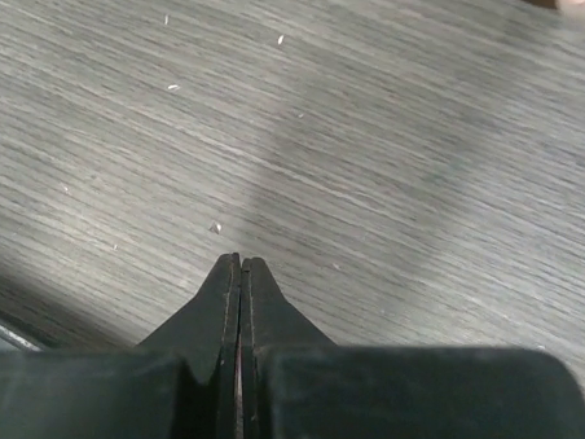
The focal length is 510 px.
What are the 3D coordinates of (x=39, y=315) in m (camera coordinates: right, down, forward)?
(-0.099, 0.038, 0.192)

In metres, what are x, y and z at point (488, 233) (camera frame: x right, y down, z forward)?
(0.066, 0.005, 0.179)

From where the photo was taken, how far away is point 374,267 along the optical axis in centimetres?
18.2

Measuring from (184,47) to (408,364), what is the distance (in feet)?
0.556

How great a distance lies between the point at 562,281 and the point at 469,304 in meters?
0.031

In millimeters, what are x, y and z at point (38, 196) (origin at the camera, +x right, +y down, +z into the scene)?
(-98, -9, 188)

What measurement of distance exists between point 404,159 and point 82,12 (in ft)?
0.429

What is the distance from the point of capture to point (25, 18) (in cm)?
18.4

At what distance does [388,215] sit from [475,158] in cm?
3.5

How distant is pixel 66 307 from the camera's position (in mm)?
191

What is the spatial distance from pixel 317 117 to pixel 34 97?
0.109 meters

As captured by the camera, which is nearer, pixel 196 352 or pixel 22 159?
pixel 196 352

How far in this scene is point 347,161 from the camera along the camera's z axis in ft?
0.592

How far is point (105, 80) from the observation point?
184mm

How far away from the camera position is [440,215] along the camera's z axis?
180 millimetres

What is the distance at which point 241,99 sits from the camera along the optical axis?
0.181 m

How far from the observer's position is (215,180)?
7.23 inches

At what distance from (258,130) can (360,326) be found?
79 mm

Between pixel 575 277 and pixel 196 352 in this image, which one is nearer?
pixel 196 352

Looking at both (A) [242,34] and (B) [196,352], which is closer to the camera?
(B) [196,352]

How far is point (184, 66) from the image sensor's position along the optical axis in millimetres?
182
